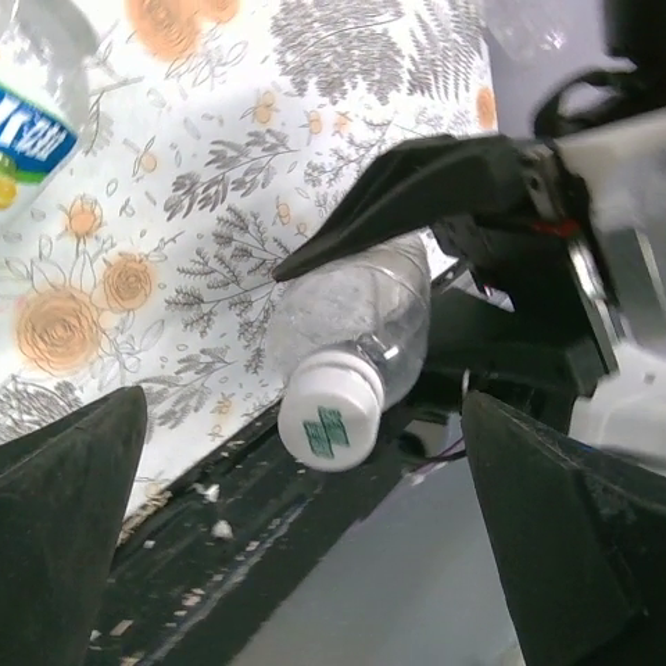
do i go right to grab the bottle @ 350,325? yes
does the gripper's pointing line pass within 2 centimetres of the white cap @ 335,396 yes
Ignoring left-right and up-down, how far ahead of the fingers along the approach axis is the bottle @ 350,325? Approximately 39 millimetres.
